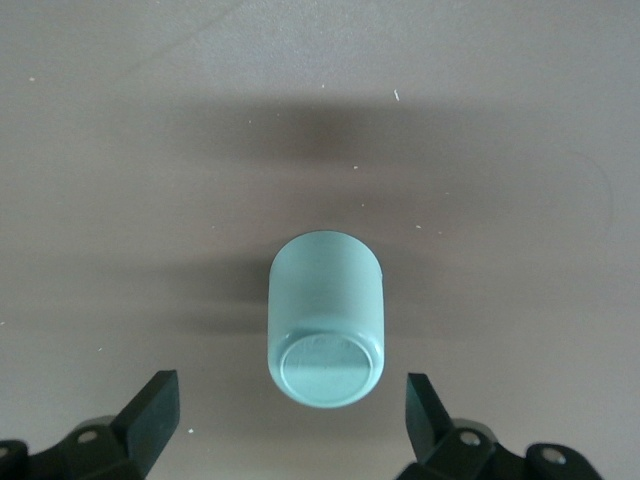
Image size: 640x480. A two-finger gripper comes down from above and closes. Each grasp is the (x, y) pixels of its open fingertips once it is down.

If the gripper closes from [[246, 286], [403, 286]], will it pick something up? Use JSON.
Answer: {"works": false, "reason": "slips"}

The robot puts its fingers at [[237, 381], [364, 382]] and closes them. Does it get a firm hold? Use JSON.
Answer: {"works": false, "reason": "slips"}

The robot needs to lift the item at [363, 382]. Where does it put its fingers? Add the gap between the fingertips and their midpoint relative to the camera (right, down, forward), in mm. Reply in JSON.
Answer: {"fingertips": [[249, 320], [399, 321]], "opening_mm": 80, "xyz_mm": [1, 42, 205]}

